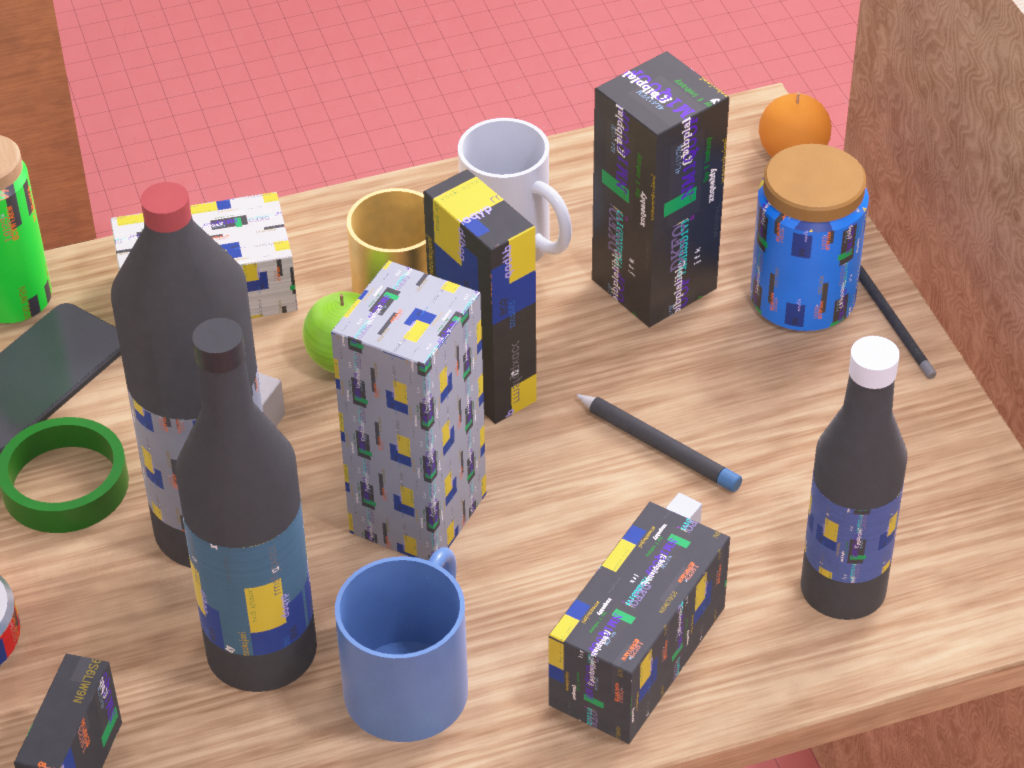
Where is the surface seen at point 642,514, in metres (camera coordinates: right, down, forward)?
(0.088, 0.088, 1.629)

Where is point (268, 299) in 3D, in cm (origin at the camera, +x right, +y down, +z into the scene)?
(-18.8, -6.5, 186.6)

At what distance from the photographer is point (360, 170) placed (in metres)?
3.392

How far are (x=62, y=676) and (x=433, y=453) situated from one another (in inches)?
11.19

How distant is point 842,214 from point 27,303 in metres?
0.626

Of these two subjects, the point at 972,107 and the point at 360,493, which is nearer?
the point at 360,493

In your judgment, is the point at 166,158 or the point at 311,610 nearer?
the point at 311,610

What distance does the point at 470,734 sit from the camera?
1.599 meters

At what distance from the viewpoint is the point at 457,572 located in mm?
1696

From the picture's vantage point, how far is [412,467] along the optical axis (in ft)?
5.359

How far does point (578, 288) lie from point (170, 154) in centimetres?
163.7

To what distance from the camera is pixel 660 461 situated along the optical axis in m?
1.767

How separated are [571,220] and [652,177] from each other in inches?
8.02

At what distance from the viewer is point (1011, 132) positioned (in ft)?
6.010

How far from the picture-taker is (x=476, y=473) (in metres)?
1.712

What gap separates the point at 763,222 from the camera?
180.4 centimetres

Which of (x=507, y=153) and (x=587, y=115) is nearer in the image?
(x=507, y=153)

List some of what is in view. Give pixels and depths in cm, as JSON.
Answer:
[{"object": "pen", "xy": [896, 324], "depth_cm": 185.2}, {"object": "marker", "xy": [663, 442], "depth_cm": 176.3}]
